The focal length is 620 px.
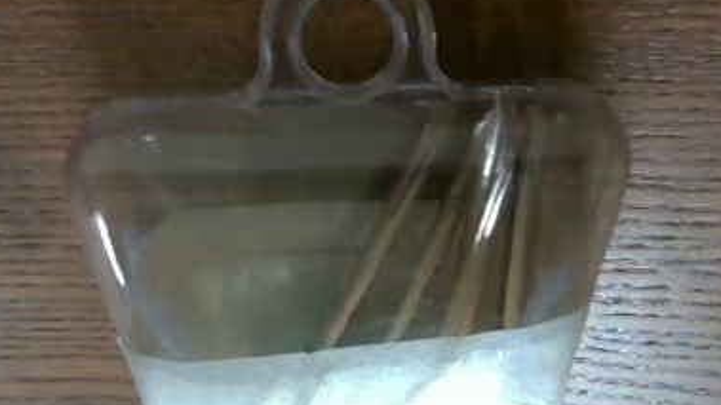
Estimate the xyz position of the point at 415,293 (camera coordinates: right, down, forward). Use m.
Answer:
(0.007, 0.012, 0.080)

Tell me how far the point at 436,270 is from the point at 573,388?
0.218ft

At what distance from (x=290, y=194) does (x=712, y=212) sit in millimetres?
78

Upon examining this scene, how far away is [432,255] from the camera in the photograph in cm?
8.0

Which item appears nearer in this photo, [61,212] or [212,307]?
[212,307]

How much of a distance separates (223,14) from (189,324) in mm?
49

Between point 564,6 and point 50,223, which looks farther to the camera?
point 50,223

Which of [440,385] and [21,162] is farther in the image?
[21,162]

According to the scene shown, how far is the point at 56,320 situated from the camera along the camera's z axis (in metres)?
0.126

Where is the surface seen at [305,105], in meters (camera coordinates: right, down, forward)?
(-0.007, -0.012, 0.076)

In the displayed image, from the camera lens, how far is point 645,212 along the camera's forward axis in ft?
0.358

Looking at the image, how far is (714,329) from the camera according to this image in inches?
4.71

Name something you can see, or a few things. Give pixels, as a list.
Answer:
- small clear packet [345, 314]

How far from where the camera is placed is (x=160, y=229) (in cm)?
7.6

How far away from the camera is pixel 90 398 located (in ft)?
0.443

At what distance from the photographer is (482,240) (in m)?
0.080

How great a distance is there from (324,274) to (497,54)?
46 millimetres

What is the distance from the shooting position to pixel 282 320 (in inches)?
3.08
